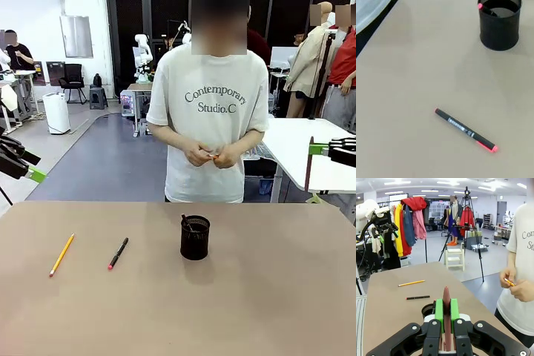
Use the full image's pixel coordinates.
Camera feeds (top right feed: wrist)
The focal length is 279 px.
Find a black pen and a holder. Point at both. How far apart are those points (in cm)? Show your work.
Black pen: at (465, 131), depth: about 49.0 cm
Holder: at (500, 20), depth: about 48.2 cm
Offset across the image: about 20.9 cm
Depth offset = 49.0 - 48.2 = 0.8 cm
Straight-line distance = sqrt(offset across the image^2 + depth offset^2) = sqrt(20.9^2 + 0.8^2) = 20.9 cm
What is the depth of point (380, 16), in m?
0.827
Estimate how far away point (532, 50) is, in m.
0.553
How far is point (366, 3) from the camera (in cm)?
73.1
